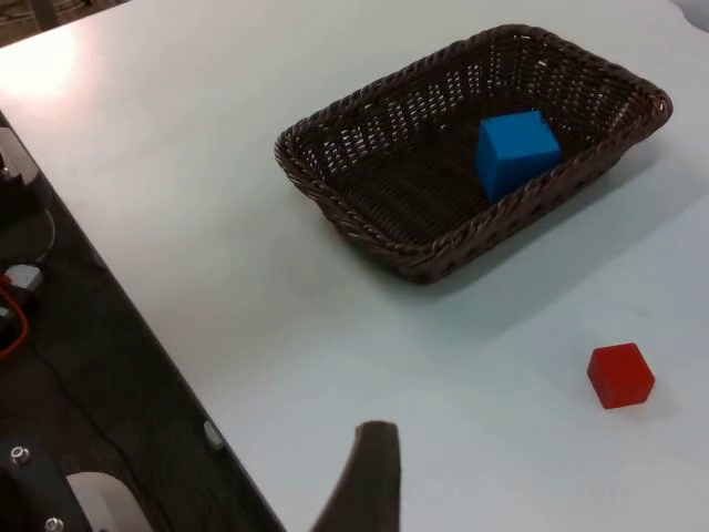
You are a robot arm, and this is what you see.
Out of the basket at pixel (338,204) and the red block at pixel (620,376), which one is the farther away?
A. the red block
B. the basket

B.

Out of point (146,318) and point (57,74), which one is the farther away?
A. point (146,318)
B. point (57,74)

B.

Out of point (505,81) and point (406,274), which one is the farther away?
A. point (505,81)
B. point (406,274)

A.

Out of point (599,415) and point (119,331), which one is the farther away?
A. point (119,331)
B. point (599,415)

A.

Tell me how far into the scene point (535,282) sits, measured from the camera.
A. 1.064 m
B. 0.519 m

B.

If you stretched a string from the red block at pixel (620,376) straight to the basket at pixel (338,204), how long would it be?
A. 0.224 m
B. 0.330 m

A.

